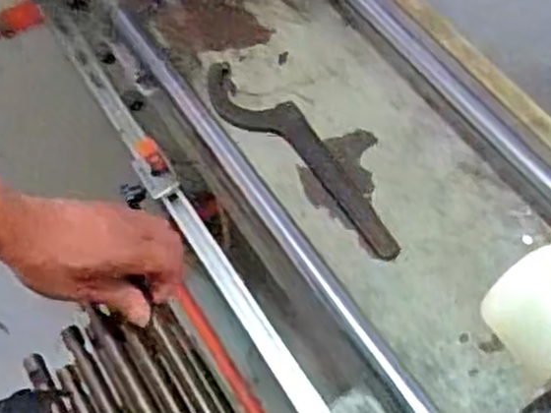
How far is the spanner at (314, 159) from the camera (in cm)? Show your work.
Opposite edges: (206, 73), (400, 248)
Actual size ~ 28.9 cm
Apparent size = sqrt((400 - 206)**2 + (248 - 73)**2) = 261 px
Focal length ~ 770 px
Distance from the camera = focal length * actual size / apparent size = 770 * 28.9 / 261 = 85.3 cm
